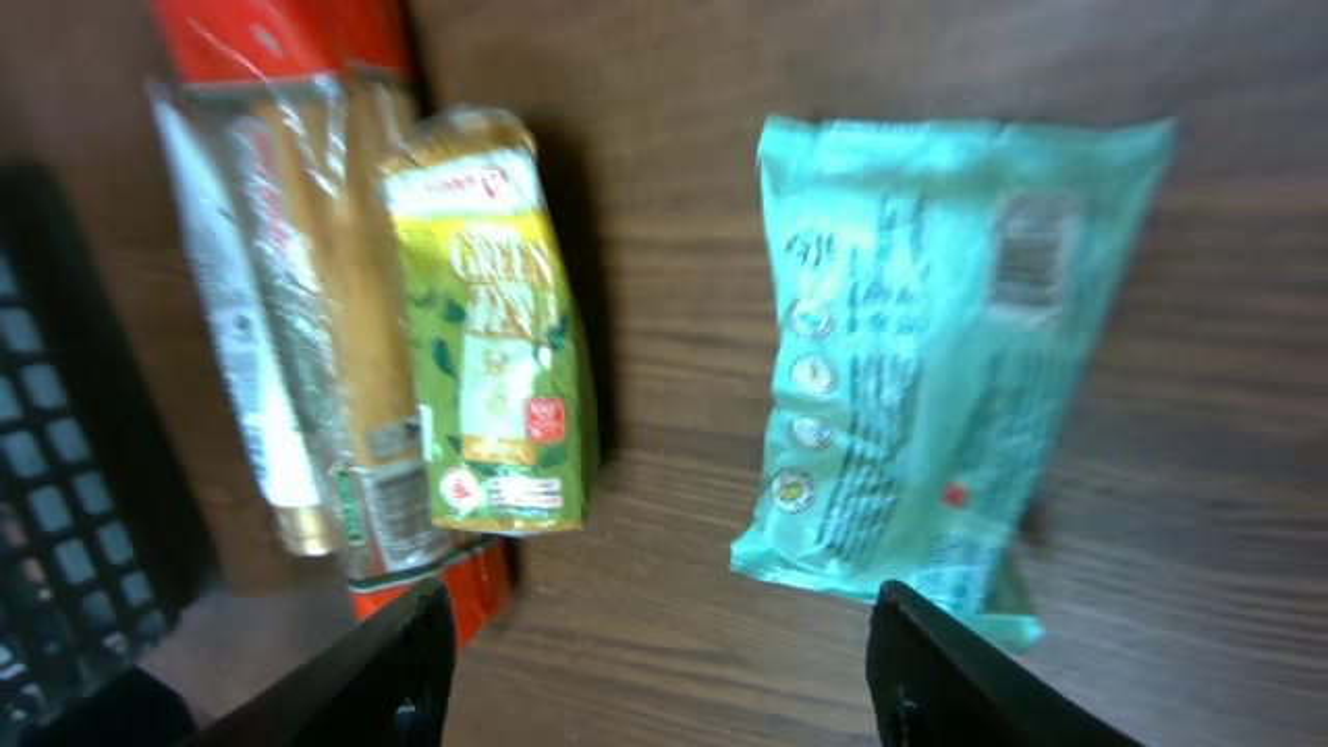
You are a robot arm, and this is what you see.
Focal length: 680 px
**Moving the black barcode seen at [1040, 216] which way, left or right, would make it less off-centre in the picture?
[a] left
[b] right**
a

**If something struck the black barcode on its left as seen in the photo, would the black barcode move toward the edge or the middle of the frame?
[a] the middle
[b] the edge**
b

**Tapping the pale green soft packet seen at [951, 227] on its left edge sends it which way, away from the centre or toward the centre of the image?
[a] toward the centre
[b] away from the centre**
b

